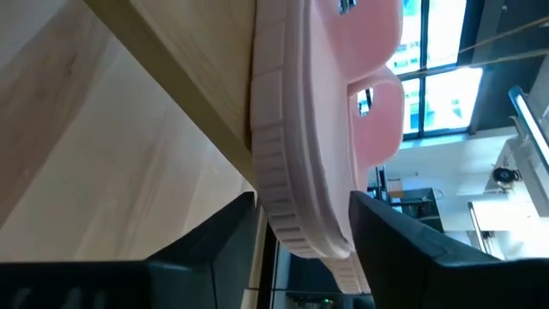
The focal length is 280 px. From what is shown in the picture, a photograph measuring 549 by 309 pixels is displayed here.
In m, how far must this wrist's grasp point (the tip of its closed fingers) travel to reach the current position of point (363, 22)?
0.123

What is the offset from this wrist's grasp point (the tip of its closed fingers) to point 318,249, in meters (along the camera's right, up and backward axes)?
(0.005, -0.019, -0.002)

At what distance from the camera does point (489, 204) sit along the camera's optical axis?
4241mm

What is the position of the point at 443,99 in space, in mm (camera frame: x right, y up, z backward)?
(2360, 819, -3993)

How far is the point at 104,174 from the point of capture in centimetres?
19.8

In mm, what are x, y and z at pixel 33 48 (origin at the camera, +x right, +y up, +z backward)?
(-147, 64, -165)

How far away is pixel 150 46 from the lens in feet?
0.224

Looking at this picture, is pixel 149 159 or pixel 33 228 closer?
pixel 33 228

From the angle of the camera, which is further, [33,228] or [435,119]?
[435,119]

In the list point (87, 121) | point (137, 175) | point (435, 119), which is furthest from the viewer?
point (435, 119)

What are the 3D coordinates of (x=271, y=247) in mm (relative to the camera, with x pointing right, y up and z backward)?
(-13, -142, -430)

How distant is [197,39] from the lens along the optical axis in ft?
0.259

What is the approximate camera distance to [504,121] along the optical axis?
4.021 metres

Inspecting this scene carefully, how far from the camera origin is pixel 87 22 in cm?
19.7

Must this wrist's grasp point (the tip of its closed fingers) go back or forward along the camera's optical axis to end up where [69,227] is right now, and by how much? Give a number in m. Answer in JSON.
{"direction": "forward", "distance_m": 0.064}

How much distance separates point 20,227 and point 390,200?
10.134 ft

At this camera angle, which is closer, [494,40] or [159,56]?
[159,56]

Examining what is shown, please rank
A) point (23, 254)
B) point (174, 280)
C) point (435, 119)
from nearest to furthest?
1. point (174, 280)
2. point (23, 254)
3. point (435, 119)

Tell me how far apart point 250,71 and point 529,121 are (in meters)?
3.659

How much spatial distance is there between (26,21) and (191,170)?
6.65 inches

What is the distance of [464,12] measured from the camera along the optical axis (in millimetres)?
3212

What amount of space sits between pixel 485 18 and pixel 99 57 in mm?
4196

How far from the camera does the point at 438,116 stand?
418.4 centimetres

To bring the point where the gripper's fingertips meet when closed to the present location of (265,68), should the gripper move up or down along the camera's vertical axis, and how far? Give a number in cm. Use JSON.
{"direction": "up", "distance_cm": 5.2}

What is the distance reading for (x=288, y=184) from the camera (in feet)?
0.322

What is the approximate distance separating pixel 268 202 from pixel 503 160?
17.383 feet

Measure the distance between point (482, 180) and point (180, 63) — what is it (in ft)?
18.031
